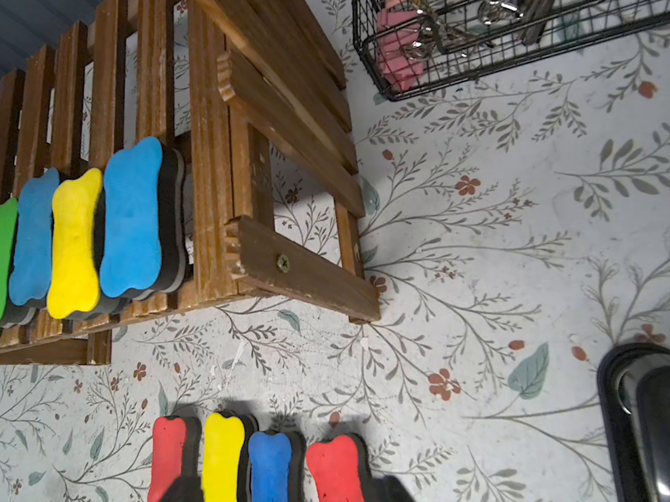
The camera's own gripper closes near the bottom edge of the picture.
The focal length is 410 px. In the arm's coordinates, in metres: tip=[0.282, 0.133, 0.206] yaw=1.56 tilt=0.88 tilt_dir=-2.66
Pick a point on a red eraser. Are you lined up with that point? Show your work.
Red eraser: at (337, 461)
Spot straight below the gripper: (445, 431)
Offset right in the image ~ -0.067 m
Offset up in the image ~ -0.020 m
Image right, in the arm's axes = (cos(yaw), sin(yaw)) = (cos(1.56), sin(1.56)) = (0.011, 1.000)
Image up, in the arm's axes = (-sin(yaw), cos(yaw)) = (-1.000, 0.011)
Move = offset right * image right + offset up * image up = -0.067 * (0.011, 1.000) + (-0.020) * (-1.000, 0.011) = (0.019, -0.067) m
Goal = tip + move = (0.282, 0.133) + (0.019, -0.067) = (0.301, 0.066) m
Distance to move = sqrt(0.019**2 + (-0.067)**2) = 0.070 m
Lined up (within 0.02 m)? 0.070 >= 0.02, so no
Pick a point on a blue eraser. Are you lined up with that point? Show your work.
Blue eraser: at (276, 448)
Spot straight below the gripper: (445, 431)
Offset right in the image ~ -0.113 m
Offset up in the image ~ -0.015 m
Image right, in the arm's axes = (cos(yaw), sin(yaw)) = (cos(1.56), sin(1.56)) = (0.011, 1.000)
Image up, in the arm's axes = (-sin(yaw), cos(yaw)) = (-1.000, 0.011)
Move = offset right * image right + offset up * image up = -0.113 * (0.011, 1.000) + (-0.015) * (-1.000, 0.011) = (0.014, -0.113) m
Goal = tip + move = (0.282, 0.133) + (0.014, -0.113) = (0.296, 0.020) m
Distance to move = sqrt(0.014**2 + (-0.113)**2) = 0.114 m
Lined up (within 0.02 m)? 0.114 >= 0.02, so no
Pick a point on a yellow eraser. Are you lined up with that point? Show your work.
Yellow eraser: at (73, 292)
Spot straight below the gripper: (445, 431)
Offset right in the image ~ -0.140 m
Offset up in the image ~ 0.065 m
Image right, in the arm's axes = (cos(yaw), sin(yaw)) = (cos(1.56), sin(1.56)) = (0.011, 1.000)
Image up, in the arm's axes = (-sin(yaw), cos(yaw)) = (-1.000, 0.011)
Move = offset right * image right + offset up * image up = -0.140 * (0.011, 1.000) + 0.065 * (-1.000, 0.011) = (-0.067, -0.139) m
Goal = tip + move = (0.282, 0.133) + (-0.067, -0.139) = (0.215, -0.006) m
Distance to move = sqrt((-0.067)**2 + (-0.139)**2) = 0.154 m
Lined up (within 0.02 m)? 0.154 >= 0.02, so no
